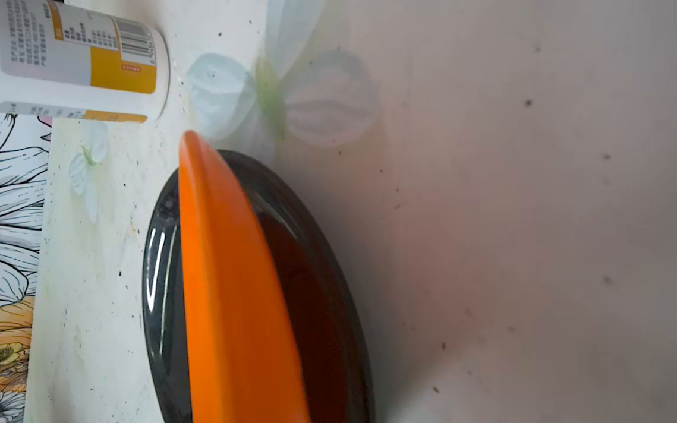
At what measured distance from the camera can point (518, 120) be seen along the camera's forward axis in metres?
0.10

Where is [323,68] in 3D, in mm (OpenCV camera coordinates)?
(-6, -44, 133)

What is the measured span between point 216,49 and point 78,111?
0.251ft

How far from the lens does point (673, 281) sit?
3.15 inches

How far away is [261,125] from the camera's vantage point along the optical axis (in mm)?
157

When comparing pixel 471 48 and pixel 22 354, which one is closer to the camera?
pixel 471 48

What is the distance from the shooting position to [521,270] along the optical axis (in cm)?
9.7

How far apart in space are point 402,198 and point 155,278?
131 mm

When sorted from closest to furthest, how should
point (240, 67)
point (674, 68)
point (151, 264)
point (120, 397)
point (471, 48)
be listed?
point (674, 68)
point (471, 48)
point (240, 67)
point (151, 264)
point (120, 397)

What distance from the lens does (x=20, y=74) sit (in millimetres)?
157

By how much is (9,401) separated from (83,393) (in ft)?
1.49

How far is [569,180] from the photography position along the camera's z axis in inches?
3.53

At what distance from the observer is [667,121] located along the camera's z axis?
7.9 cm

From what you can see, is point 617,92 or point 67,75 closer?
point 617,92

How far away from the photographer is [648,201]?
0.268 ft

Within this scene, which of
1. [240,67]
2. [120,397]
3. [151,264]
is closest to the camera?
[240,67]

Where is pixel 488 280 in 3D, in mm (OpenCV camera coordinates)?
(36, 16, 102)

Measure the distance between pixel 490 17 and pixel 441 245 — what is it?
5.2 cm

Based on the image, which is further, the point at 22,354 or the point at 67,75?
the point at 22,354

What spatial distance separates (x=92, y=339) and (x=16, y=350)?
38.8 centimetres

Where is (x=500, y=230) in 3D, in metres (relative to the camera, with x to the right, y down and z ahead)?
(0.038, 0.004, 0.099)

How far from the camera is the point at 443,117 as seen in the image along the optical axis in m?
0.11
